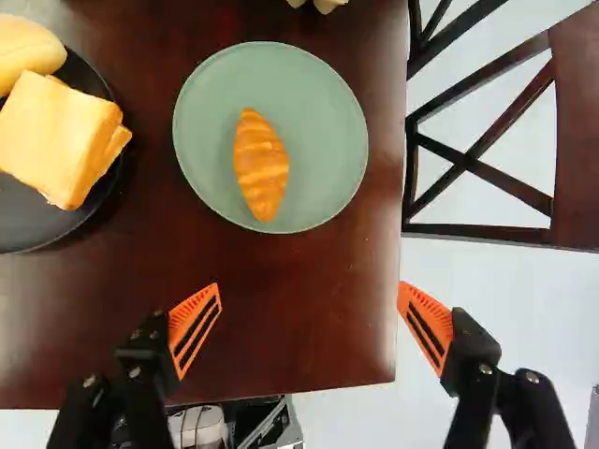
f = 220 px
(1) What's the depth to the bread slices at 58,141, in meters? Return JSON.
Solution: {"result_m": 0.213}
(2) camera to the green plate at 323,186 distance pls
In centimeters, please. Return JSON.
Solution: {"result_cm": 31.6}
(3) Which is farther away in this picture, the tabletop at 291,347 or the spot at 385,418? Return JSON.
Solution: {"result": "spot at 385,418"}
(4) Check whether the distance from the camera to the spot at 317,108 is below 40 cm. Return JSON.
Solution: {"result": true}
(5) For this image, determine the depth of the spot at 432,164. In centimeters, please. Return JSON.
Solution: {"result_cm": 117.0}
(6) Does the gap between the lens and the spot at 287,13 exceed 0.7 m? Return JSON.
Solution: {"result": false}
